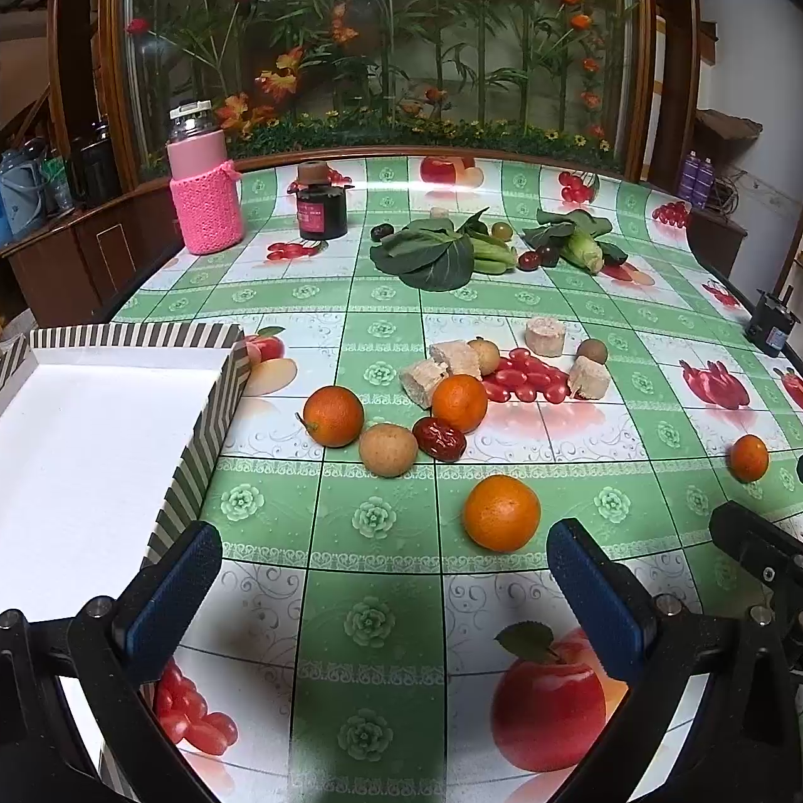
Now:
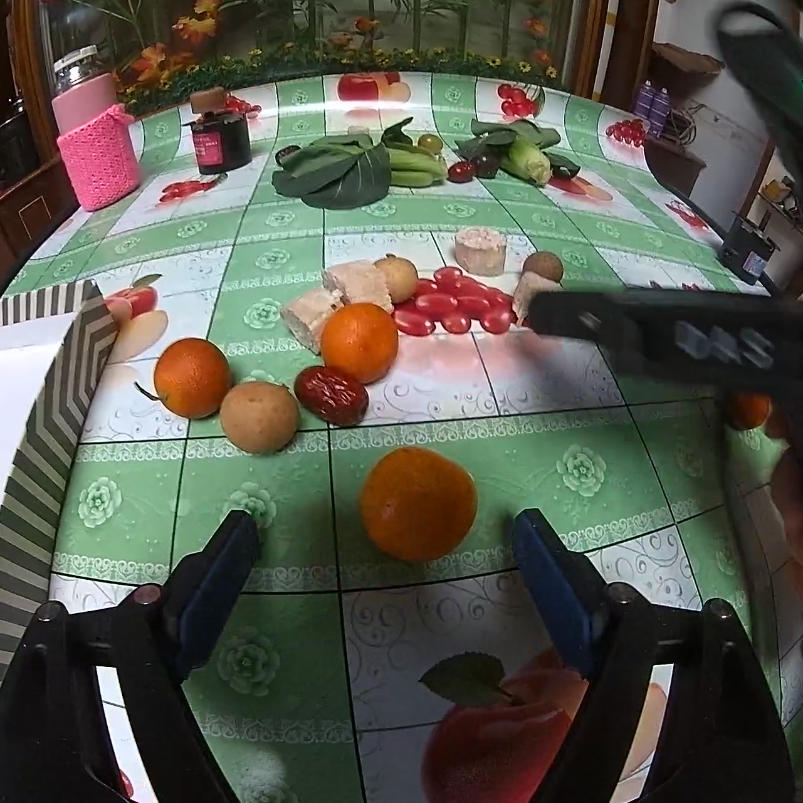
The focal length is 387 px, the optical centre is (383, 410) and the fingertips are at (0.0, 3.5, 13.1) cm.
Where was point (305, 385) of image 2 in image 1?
[423, 430]
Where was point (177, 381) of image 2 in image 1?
[328, 417]
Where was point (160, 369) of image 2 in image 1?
[312, 406]
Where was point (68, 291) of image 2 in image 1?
[212, 330]
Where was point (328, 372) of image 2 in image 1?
[440, 422]
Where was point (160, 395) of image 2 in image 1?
[308, 426]
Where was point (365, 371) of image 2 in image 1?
[465, 424]
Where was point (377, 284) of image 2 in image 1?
[471, 361]
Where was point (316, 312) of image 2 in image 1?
[430, 378]
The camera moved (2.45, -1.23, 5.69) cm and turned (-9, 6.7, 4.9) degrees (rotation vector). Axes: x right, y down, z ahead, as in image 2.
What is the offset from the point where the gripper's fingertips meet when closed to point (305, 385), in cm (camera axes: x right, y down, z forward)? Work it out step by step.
In image 1: (423, 430)
Lens distortion: small
Without the rotation = (423, 430) rotated by (9, -6.7, -4.9) degrees = (377, 368)
Shift in x = 377 - 305 = 72 px
Pixels from centre = 377 - 383 = -6 px
Depth = (focal length * move right - pixels from centre * move ahead) / shift = (387 * 2.45 - (-6) * 5.69) / 72 = (948.15 - (-34.14)) / 72 = 982.29 / 72 = 13.6 cm
Right of the camera = (x - centre x) * depth / focal length = (305 - 383) * 13.6 / 387 = -2.7 cm
Down from the camera = (y - centre y) * depth / focal length = (385 - 410) * 13.6 / 387 = -0.9 cm
From the fingertips = (right, down, depth) - fingertips = (-2.7, -0.9, 13.6) - (0.0, 3.5, 13.1) = (-2.7, -4.4, 0.5) cm
Between the fingers? no
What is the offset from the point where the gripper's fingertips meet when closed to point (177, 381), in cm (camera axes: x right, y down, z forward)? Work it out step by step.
In image 1: (328, 417)
Lens distortion: too large to triangulate
Depth by eye ~ 12.5 cm
Right of the camera ~ -7.4 cm
Down from the camera ~ -1.0 cm
From the fingertips = (right, down, depth) - fingertips = (-7.4, -1.0, 12.5) - (0.0, 3.5, 13.1) = (-7.4, -4.5, -0.6) cm
Between the fingers? no
